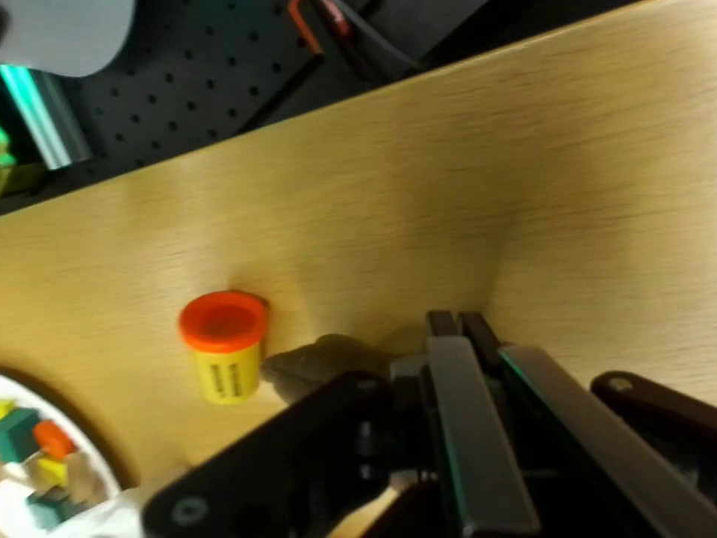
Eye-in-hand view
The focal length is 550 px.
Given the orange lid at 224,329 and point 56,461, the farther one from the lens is point 56,461.
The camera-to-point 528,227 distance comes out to twenty-five centimetres.
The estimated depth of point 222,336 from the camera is thirty centimetres.
